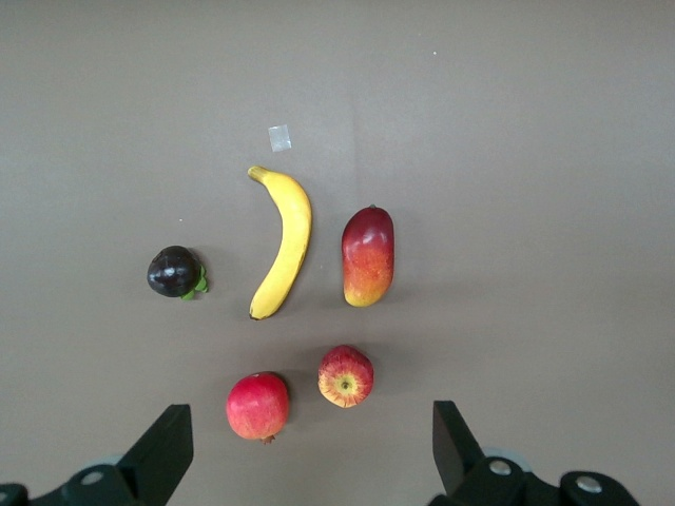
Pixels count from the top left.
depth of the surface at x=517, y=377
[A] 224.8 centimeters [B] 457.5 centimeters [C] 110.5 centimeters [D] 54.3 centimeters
D
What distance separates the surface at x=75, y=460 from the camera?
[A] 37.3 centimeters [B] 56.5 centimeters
B
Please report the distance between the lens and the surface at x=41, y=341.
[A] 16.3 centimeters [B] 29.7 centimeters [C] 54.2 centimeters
C
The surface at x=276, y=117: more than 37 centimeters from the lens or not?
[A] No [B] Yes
B
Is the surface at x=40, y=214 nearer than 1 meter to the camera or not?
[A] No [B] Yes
B
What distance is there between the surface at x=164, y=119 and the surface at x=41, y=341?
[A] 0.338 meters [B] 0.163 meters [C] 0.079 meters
A
